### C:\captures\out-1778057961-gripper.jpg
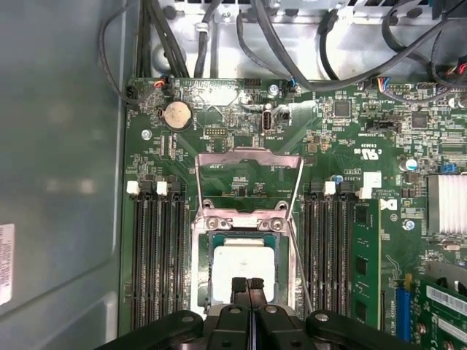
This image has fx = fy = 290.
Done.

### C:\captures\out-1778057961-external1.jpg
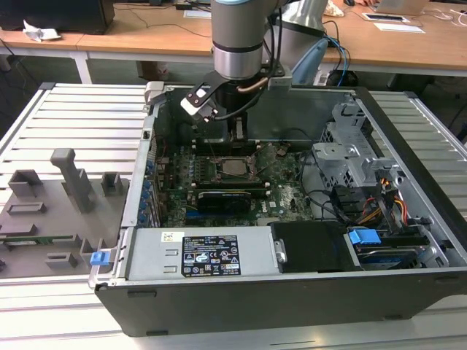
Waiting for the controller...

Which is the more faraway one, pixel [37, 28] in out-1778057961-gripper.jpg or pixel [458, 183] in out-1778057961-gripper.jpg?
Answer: Pixel [458, 183] in out-1778057961-gripper.jpg.
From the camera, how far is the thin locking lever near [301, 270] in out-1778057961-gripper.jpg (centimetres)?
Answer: 20.7 centimeters.
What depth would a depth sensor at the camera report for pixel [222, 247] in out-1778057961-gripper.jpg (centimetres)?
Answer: 20.3 centimeters.
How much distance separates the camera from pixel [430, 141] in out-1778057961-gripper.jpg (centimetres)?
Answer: 21.4 centimeters.
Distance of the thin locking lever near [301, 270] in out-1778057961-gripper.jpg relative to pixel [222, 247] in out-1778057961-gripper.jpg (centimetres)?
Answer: 5.9 centimeters.
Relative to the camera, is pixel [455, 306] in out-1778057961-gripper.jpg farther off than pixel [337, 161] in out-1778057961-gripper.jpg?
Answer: Nope.
